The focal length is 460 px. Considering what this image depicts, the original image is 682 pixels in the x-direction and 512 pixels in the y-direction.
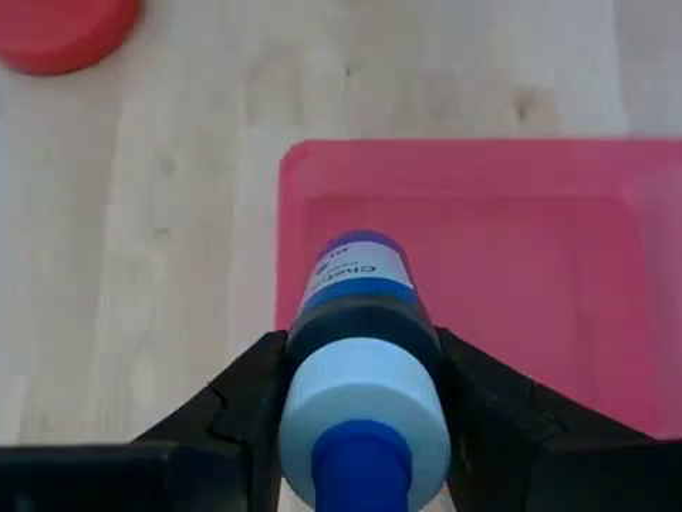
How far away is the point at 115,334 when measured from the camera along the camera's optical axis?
1.016 ft

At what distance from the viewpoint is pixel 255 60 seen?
35.0 cm

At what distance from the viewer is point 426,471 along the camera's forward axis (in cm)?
7.7

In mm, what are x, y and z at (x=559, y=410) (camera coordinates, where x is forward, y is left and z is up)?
(68, -31, -22)

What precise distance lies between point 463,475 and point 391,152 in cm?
27.9

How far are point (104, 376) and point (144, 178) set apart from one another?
0.144m

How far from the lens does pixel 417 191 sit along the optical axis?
331 mm

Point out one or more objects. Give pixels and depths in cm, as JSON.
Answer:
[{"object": "blue food coloring bottle", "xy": [357, 330], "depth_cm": 9.2}]

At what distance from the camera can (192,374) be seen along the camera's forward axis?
0.306 metres

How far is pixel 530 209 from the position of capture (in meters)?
0.329

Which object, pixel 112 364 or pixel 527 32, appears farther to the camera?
pixel 527 32

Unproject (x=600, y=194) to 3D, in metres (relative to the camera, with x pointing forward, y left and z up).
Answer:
(0.332, -0.180, 0.043)

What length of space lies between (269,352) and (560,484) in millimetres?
53

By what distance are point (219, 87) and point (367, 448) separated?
1.089ft

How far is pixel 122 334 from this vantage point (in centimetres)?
31.0

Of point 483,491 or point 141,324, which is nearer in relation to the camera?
point 483,491

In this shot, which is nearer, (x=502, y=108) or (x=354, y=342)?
(x=354, y=342)

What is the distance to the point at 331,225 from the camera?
0.326 m
